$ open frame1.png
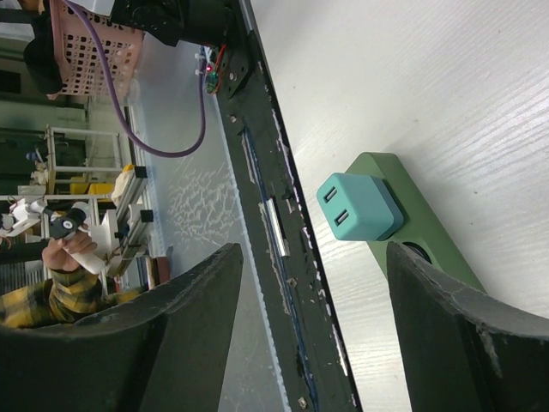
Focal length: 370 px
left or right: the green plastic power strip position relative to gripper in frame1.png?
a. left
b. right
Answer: b.
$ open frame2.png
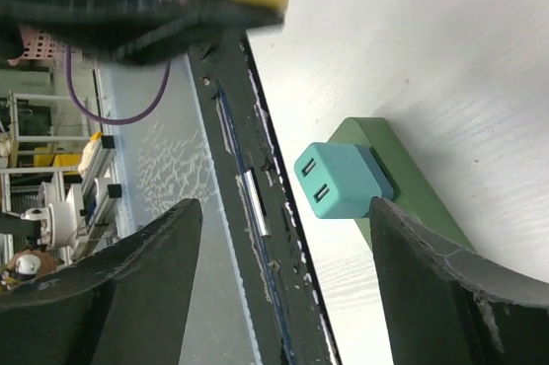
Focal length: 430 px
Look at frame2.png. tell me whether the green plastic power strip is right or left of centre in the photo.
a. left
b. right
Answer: b.
